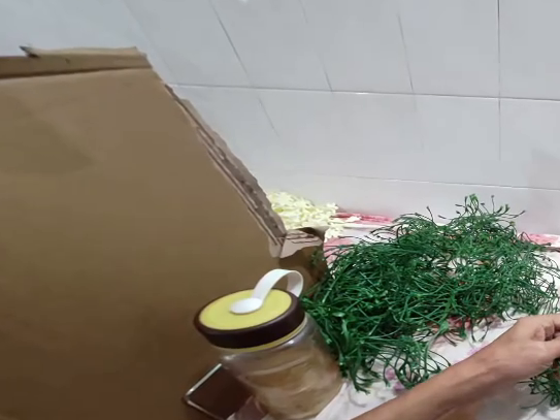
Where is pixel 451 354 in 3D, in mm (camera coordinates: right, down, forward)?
(161, 227, 374)

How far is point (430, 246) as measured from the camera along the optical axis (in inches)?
19.03

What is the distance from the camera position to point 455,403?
0.24 metres

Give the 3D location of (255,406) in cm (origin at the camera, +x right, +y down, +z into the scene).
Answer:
(-4.2, 27.0, 41.3)

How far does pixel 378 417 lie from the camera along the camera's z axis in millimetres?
262

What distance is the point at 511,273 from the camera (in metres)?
0.39

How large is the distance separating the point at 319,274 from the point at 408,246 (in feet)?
0.42

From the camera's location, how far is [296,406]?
0.37m

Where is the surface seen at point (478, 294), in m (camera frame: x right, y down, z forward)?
(0.204, 0.130, 0.390)

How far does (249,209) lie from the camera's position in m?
0.46

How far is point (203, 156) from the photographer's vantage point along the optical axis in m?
0.43

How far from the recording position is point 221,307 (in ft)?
1.07

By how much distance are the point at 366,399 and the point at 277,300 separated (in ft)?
0.62

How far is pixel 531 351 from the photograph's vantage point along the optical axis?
0.21m
